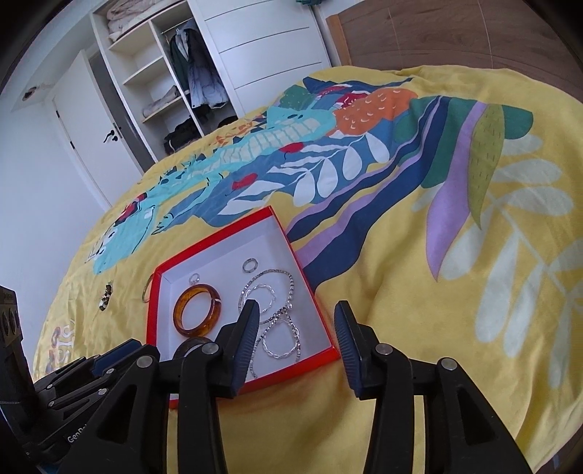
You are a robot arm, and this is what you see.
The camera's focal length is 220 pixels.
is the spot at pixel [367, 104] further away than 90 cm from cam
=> No
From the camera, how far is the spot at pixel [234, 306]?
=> Close to 25 cm.
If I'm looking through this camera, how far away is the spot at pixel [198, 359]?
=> Looks like 7 cm.
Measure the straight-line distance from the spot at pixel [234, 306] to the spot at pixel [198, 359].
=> About 19 cm.
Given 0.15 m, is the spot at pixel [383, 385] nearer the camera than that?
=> Yes
